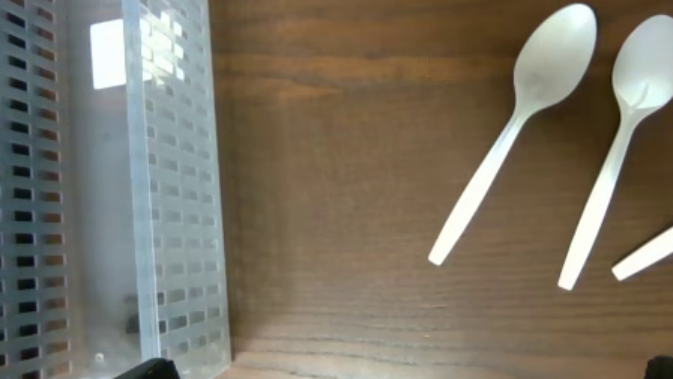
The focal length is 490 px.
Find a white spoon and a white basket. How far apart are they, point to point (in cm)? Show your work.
White spoon: at (559, 47), depth ≈ 27.5 cm
White basket: at (78, 283), depth ≈ 31.1 cm
Gap across the image ≈ 32.7 cm
Depth gap = 31.1 − 27.5 = 3.6 cm
Distance = √(gap across the image² + depth gap²) = √(32.7² + 3.6²) = 32.9 cm
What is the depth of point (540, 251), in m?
0.282
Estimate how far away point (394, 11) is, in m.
0.302
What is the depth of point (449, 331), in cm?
28.6
